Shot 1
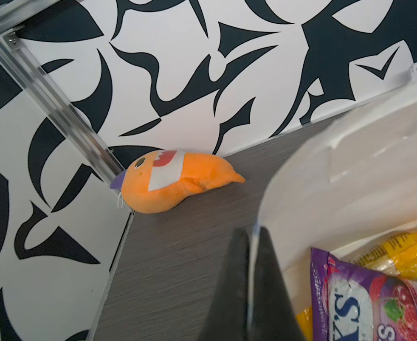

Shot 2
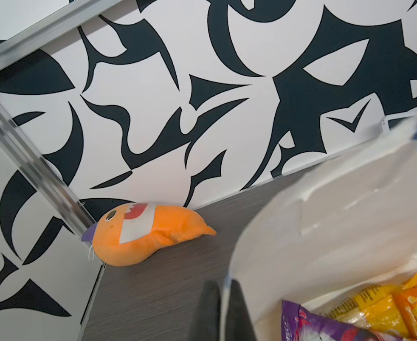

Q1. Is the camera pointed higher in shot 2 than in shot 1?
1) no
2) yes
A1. 2

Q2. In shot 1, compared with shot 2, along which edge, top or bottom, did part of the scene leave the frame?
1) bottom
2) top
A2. 2

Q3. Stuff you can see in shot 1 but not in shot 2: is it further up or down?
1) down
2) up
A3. 1

